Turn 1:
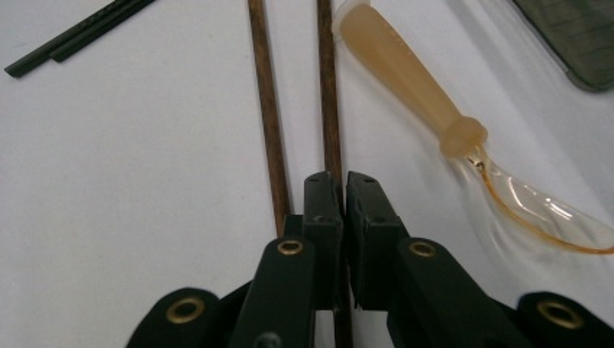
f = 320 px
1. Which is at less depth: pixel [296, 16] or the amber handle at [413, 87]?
The amber handle at [413, 87]
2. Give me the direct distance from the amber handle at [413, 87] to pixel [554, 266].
Approximately 8.1 cm
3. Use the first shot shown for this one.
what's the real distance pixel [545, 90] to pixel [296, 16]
Approximately 11.7 cm
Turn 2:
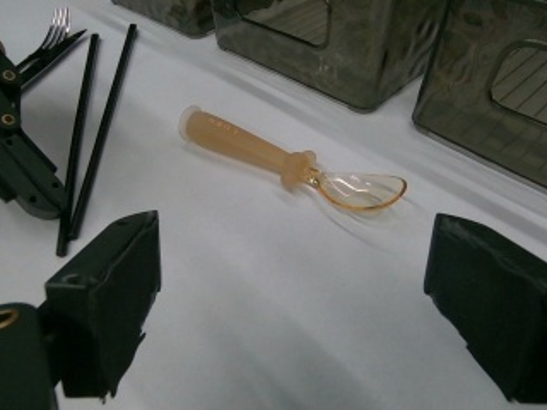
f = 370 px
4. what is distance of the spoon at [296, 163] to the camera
Approximately 19.0 cm
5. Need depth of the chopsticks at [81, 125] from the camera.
Approximately 23.7 cm
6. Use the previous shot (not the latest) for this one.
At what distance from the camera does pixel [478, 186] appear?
Approximately 11.8 cm
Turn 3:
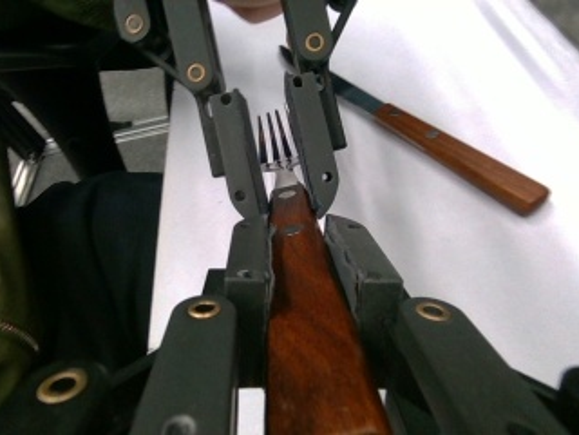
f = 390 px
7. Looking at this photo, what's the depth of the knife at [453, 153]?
Approximately 20.8 cm
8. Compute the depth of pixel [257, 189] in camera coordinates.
Approximately 11.8 cm
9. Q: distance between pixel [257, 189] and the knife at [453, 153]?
Approximately 13.2 cm
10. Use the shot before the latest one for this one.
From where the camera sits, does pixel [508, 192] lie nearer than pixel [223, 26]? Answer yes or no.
Yes
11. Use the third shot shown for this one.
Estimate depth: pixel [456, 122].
Approximately 23.3 cm
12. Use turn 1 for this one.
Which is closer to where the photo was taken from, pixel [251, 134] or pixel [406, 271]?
Pixel [406, 271]
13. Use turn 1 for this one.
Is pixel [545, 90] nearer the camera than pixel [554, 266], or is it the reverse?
Pixel [554, 266]
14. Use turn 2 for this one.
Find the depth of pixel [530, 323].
Approximately 6.7 cm
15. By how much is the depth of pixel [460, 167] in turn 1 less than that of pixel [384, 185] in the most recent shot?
9.5 cm
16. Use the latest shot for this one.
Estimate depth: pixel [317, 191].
Approximately 11.5 cm
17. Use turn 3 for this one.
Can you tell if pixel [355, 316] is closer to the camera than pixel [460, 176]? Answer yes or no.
Yes
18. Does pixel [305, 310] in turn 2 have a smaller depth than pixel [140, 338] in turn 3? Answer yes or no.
Yes
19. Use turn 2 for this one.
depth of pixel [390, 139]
Approximately 21.5 cm
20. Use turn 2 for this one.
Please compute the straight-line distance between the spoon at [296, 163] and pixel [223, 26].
Approximately 15.3 cm
